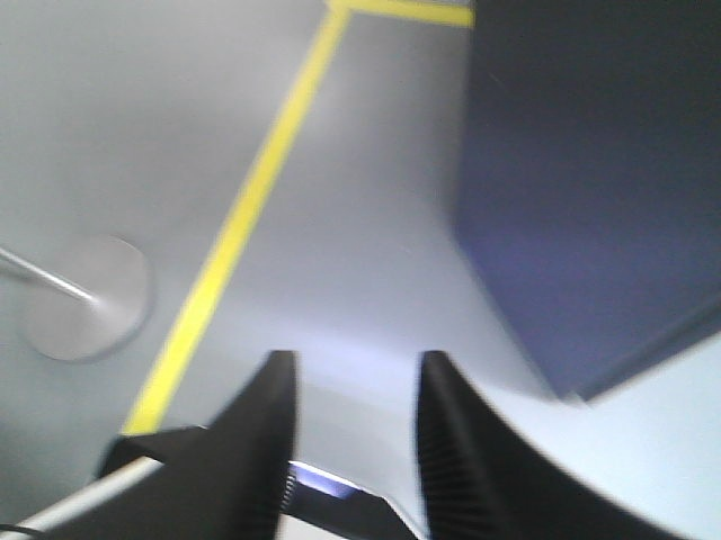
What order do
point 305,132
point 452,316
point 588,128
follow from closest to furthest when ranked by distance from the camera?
point 588,128, point 452,316, point 305,132

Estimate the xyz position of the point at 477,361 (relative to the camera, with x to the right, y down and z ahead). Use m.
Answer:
(0.214, 0.198, 1.030)

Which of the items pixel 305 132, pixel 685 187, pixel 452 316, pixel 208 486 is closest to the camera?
pixel 208 486

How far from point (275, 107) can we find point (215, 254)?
41.4 centimetres

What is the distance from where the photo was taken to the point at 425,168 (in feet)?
4.087

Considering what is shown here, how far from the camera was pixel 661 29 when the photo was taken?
0.455 metres

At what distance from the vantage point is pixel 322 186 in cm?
123.4

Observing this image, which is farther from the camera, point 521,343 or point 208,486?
point 521,343

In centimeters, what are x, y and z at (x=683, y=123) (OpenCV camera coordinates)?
(27.1, -11.2, 47.1)

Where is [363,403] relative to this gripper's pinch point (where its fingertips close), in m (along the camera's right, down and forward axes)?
(0.004, 0.243, 0.904)

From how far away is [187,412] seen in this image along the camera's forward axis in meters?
1.056

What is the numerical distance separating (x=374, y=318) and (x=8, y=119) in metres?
1.108

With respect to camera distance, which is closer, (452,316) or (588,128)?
(588,128)

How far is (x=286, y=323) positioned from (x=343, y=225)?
23.9 centimetres

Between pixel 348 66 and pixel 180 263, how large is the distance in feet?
2.103

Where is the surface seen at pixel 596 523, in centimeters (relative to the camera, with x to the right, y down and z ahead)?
(2.6, 3.0, 6.2)

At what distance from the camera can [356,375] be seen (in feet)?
3.435

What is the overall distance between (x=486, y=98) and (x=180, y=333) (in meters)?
0.750

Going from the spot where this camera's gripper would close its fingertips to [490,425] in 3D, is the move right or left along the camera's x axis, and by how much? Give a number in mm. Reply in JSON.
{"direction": "right", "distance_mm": 20}

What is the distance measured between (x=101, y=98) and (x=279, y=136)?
51.3 cm

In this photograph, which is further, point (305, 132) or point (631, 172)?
point (305, 132)

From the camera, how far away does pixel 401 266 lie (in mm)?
1133

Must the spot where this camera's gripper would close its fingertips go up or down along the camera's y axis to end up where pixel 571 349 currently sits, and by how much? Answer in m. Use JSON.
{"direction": "down", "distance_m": 0.110}

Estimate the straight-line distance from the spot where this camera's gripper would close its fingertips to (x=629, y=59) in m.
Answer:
0.494

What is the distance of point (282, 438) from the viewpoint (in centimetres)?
9.4

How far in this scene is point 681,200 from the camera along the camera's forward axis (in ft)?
1.664

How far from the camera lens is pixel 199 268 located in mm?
1182
